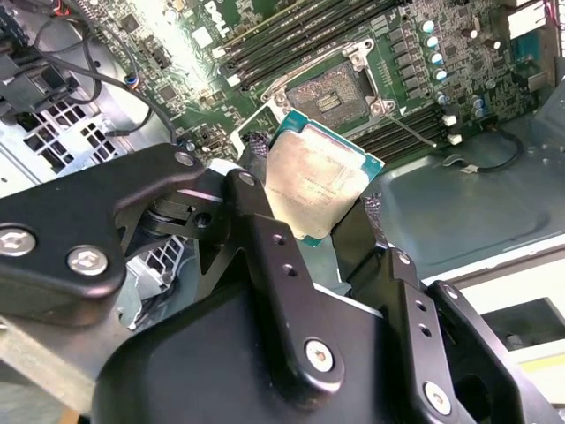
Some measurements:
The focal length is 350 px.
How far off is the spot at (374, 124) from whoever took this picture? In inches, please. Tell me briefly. The spot at (374, 124) is at a depth of 12.4 inches.
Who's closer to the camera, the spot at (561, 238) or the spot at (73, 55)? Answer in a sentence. In the depth comparison of the spot at (561, 238) and the spot at (73, 55), the closer one is the spot at (561, 238).
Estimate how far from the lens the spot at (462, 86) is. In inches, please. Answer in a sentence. The z-distance from the camera to the spot at (462, 86) is 11.6 inches.
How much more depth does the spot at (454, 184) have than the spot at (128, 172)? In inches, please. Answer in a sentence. The camera's distance to the spot at (454, 184) is greater than its distance to the spot at (128, 172) by 8.2 inches.
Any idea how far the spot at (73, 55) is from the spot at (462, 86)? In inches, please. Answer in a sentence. The straight-line distance between the spot at (73, 55) and the spot at (462, 86) is 12.9 inches.
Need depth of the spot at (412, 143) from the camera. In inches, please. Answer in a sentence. The estimated depth of the spot at (412, 143) from the camera is 12.8 inches.
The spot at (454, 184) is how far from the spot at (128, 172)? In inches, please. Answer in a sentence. distance from the spot at (128, 172) to the spot at (454, 184) is roughly 11.0 inches
